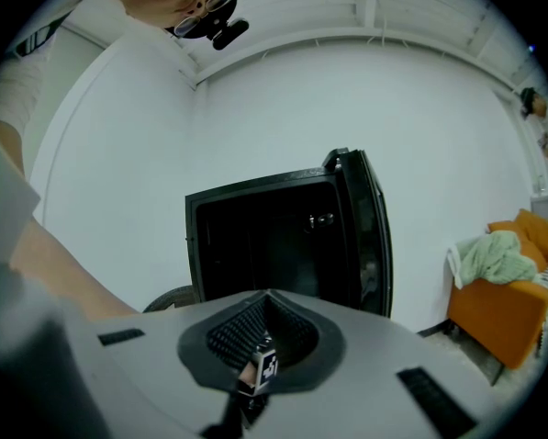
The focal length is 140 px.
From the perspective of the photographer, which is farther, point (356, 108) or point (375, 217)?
point (356, 108)

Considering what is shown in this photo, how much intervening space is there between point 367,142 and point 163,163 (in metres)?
1.385

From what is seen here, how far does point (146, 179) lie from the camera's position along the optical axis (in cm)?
67.0

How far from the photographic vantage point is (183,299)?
65.1 centimetres

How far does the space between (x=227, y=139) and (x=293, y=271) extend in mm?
1030

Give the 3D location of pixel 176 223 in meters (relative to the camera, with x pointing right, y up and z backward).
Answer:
(-0.697, -0.030, -0.866)

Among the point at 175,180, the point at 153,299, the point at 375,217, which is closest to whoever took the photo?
the point at 375,217

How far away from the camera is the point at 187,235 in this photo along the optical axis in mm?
297

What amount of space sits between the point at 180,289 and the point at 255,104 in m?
1.438

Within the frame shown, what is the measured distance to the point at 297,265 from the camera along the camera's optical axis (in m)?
0.538

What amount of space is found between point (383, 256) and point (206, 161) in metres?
1.180

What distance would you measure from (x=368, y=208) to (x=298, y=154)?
2.396ft

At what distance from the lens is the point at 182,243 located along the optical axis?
34.83 inches

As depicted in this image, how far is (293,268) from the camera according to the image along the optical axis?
0.541 m

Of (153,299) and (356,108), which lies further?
(356,108)

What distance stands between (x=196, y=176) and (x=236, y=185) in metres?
0.917

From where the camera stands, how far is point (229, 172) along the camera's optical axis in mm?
921

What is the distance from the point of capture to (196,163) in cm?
100.1

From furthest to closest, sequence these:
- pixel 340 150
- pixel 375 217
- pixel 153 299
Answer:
1. pixel 153 299
2. pixel 340 150
3. pixel 375 217

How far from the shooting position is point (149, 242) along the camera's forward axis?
651 millimetres

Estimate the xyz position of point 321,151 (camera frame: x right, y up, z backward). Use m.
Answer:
(0.293, 0.412, -0.777)

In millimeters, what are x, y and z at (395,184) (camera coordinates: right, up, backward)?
(712, 207, -655)

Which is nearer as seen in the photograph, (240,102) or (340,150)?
(340,150)
